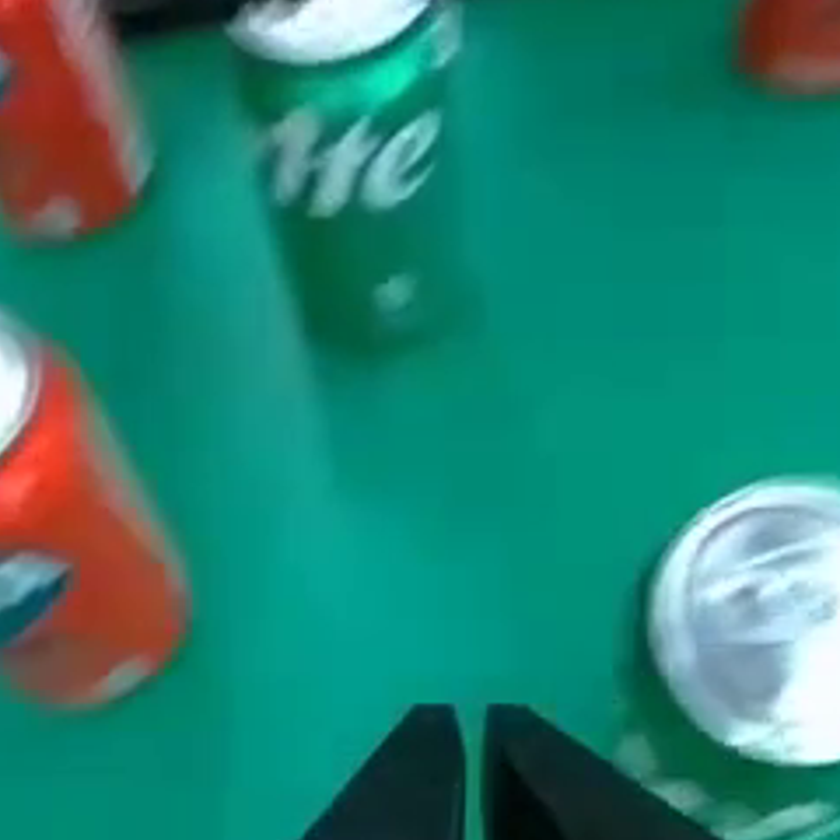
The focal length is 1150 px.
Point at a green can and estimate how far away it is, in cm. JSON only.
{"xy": [344, 47], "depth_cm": 29.3}
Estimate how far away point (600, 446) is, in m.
0.370
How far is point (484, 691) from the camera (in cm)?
33.8
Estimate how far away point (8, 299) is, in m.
0.429
